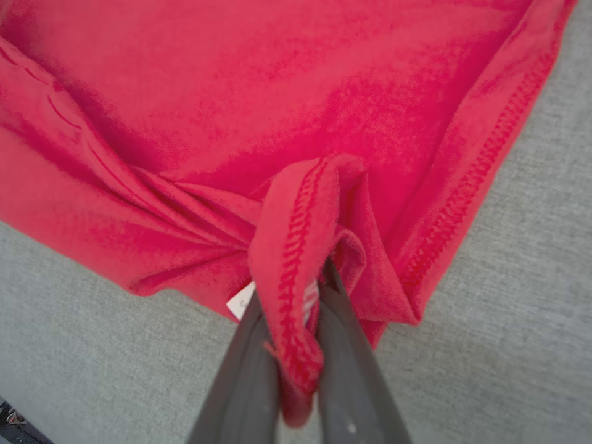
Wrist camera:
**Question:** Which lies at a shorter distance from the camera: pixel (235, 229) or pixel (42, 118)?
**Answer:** It looks like pixel (235, 229) is nearer.

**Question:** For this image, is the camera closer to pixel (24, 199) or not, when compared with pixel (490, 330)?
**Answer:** No

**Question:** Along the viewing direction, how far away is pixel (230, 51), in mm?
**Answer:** About 129 millimeters from the camera.

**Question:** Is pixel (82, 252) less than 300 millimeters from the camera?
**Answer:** Yes

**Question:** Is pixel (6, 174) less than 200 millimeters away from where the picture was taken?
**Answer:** Yes

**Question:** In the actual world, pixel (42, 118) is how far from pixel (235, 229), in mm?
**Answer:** Around 116 millimeters.

